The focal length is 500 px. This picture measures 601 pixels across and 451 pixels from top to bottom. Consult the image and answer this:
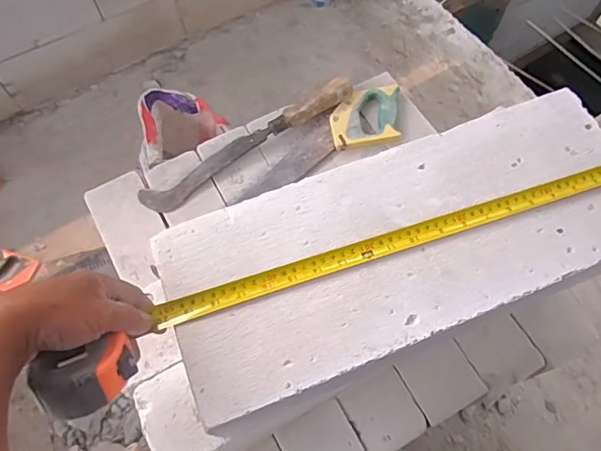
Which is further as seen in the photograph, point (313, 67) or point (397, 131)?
point (313, 67)

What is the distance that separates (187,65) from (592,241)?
1.527m

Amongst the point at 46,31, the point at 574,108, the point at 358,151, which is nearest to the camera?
the point at 574,108

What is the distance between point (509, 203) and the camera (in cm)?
50.3

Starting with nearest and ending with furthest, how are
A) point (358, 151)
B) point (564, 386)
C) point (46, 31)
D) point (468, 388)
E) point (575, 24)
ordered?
point (468, 388)
point (358, 151)
point (564, 386)
point (46, 31)
point (575, 24)

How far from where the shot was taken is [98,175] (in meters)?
1.625

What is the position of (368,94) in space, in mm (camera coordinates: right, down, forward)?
(127, -242, 916)

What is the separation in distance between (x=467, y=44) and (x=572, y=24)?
0.959m

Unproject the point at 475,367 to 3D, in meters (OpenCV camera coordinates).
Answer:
(0.259, 0.209, 0.727)

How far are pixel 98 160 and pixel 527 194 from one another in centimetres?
145.1

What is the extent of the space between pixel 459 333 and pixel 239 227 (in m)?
0.419

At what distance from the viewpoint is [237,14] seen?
1.779 metres

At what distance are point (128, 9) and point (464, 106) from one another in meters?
1.126

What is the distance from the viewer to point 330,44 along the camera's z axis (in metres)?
1.798

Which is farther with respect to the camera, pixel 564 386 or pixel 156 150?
pixel 564 386

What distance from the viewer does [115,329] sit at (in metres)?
0.417

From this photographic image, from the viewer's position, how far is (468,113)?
1.668 meters

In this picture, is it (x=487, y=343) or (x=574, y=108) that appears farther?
(x=487, y=343)

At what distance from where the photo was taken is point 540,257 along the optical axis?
478mm

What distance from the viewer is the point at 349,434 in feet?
2.271

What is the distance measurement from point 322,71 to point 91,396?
1.453 meters

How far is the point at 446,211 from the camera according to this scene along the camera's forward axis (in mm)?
505

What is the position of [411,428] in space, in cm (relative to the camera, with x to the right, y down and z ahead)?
(15.7, 28.8, 70.0)
